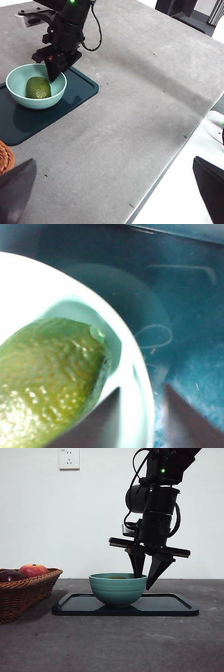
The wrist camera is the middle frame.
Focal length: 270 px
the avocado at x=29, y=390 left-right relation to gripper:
left
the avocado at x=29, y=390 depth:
10 cm
